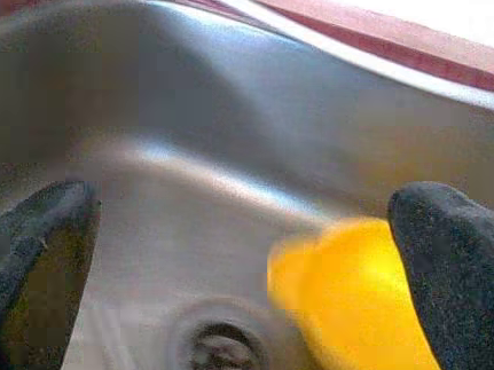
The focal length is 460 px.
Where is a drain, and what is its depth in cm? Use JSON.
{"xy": [218, 355], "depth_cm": 28.8}
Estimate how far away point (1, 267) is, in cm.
6.4
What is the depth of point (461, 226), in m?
0.076
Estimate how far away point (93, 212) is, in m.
0.095
